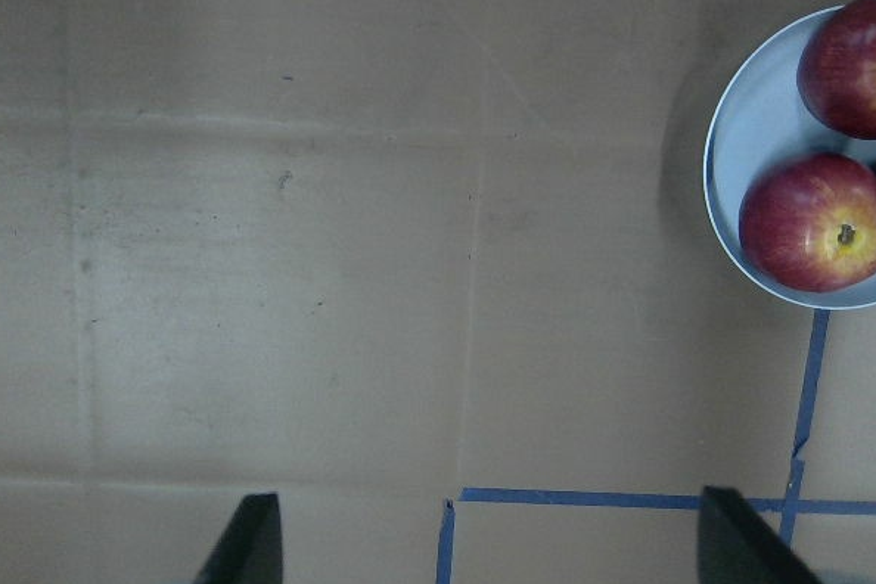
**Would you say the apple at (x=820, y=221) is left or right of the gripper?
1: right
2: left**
1: right

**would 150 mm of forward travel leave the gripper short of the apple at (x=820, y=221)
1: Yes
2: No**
1: Yes

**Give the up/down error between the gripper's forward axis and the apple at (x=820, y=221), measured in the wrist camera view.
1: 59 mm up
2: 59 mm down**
1: 59 mm up

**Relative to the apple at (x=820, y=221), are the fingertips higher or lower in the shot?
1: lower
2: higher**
1: lower

